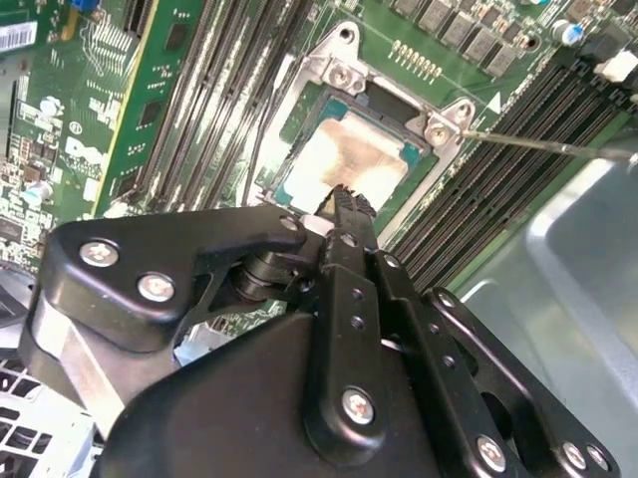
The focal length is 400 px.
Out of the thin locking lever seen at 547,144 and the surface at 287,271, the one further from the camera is the thin locking lever seen at 547,144.
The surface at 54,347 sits 7.0 cm from the camera.
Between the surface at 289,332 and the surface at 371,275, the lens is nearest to the surface at 289,332.
